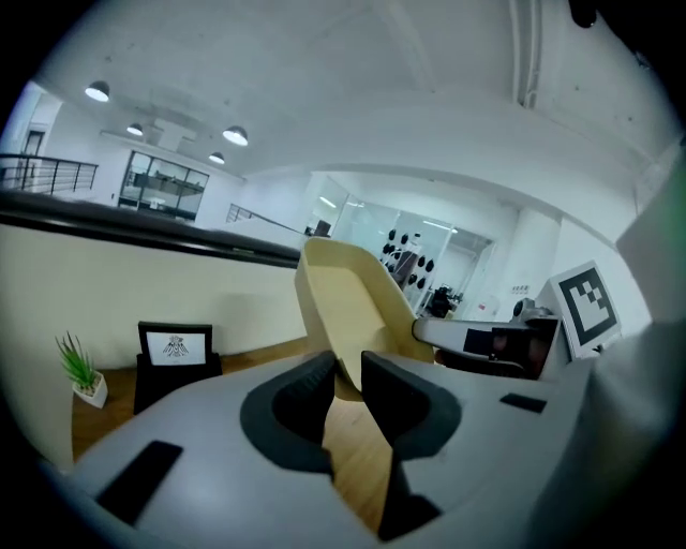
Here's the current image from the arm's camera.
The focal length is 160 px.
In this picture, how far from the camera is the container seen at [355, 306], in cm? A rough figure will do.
about 17 centimetres
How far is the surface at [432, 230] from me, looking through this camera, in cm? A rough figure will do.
about 312 centimetres
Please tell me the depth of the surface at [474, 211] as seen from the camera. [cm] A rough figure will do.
about 253 centimetres
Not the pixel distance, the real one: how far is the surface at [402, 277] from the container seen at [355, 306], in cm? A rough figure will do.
about 145 centimetres
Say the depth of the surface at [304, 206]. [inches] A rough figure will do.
about 120 inches
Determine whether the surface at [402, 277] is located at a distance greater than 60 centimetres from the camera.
yes
